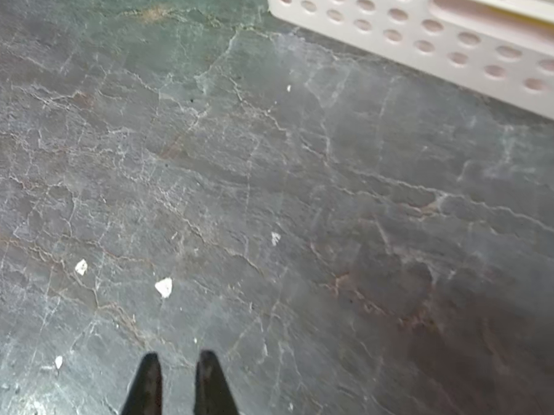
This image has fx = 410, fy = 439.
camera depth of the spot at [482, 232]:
8.3 in.
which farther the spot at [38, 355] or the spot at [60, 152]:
The spot at [60, 152].
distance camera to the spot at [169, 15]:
10.1 in.
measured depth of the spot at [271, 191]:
8.6 in.
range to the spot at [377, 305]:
8.0 in.
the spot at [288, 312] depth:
8.0 in.
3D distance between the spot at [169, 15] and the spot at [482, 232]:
8.1 in.
